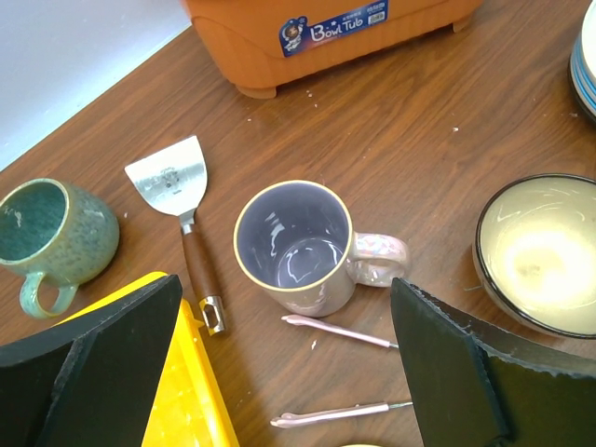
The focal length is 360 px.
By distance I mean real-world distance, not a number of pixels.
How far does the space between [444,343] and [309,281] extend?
0.847 ft

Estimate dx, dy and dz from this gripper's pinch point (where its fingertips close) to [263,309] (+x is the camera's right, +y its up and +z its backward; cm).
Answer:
(-3.2, -5.8, -21.1)

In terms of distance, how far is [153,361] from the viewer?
0.120 m

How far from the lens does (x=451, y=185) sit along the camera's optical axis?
14.73 inches

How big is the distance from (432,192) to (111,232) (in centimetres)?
34.4

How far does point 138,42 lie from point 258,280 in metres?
0.481

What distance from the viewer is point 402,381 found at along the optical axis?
0.312 meters

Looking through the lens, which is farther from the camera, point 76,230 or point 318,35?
point 318,35

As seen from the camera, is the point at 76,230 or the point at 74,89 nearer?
the point at 76,230

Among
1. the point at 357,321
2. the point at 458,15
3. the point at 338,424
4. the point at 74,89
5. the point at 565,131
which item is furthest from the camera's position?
the point at 74,89

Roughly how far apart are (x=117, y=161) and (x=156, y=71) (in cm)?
15.4

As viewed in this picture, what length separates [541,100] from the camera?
39.4cm

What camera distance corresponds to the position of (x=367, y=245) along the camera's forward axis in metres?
0.260

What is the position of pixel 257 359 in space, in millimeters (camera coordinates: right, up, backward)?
(-44, -126, -341)

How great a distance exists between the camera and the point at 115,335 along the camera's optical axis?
0.314 ft

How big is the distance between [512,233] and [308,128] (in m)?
0.247

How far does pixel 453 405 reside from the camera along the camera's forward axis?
0.089 meters

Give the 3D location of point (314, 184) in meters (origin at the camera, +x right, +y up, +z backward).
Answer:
(0.008, 0.031, -0.269)

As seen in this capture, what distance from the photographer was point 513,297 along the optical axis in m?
0.308

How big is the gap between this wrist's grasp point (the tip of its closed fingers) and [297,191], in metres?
0.140

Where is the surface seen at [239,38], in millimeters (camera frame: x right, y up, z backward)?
(-65, 191, -367)

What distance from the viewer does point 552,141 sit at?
373 mm

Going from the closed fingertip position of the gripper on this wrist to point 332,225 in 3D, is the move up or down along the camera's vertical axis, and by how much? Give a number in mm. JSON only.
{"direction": "up", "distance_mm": 25}

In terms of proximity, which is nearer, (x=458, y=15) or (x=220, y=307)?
(x=220, y=307)

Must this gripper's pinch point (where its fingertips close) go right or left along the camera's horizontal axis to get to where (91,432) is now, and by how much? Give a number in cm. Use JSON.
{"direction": "left", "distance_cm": 4.2}

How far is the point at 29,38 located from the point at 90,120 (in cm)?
11.3

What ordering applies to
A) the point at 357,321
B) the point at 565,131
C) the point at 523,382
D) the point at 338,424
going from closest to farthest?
the point at 523,382
the point at 338,424
the point at 357,321
the point at 565,131
